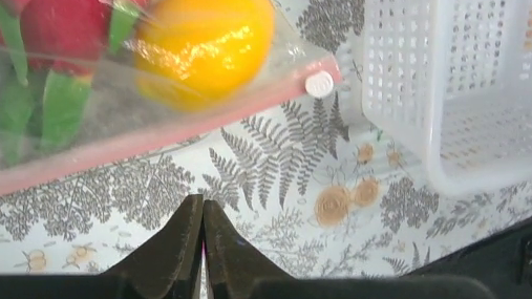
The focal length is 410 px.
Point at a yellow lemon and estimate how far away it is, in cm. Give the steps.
Pixel: (204, 41)
Opposite edges: (135, 41), (271, 41)
Size in pixels = 271 - 135 = 136 px
Physical size ≈ 7.0 cm
Depth = focal length × physical size / size in pixels = 410 × 7.0 / 136 = 21.1 cm
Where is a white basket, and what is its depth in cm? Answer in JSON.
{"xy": [458, 57], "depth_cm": 39.3}
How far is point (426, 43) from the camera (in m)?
0.26
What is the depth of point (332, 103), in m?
0.35
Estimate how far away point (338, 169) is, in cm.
37.2
